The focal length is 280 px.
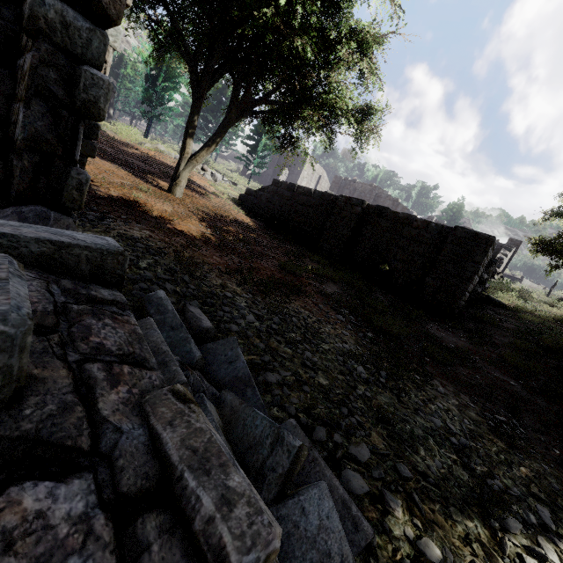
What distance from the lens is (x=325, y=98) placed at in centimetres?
1037

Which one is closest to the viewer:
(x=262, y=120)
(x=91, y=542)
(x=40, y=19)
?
(x=91, y=542)

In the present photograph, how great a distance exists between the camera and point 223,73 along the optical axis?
9625 millimetres

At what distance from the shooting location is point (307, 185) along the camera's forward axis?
135 ft

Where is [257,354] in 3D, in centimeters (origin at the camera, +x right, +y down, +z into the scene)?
(-34, 102, 391)

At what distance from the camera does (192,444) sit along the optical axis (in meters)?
1.05

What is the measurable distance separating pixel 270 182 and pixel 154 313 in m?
40.9

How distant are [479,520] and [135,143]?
2119cm

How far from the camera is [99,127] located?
6598mm

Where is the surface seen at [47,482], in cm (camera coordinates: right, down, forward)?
(-59, 51, 71)

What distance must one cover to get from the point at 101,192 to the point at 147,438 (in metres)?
7.96

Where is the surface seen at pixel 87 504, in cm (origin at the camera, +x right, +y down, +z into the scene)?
(-51, 58, 74)

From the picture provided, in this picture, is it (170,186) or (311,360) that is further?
(170,186)

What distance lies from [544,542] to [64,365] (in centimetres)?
446

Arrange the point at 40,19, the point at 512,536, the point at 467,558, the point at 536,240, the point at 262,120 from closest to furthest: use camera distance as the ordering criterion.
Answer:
the point at 40,19
the point at 467,558
the point at 512,536
the point at 262,120
the point at 536,240

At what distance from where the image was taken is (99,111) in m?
2.52

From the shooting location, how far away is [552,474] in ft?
12.6

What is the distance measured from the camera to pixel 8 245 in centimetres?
144

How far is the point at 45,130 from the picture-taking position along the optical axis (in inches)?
91.3

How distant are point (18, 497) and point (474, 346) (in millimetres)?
9385

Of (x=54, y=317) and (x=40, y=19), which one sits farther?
(x=40, y=19)

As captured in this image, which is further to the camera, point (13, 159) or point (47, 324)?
point (13, 159)

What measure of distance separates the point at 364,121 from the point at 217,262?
31.8 feet
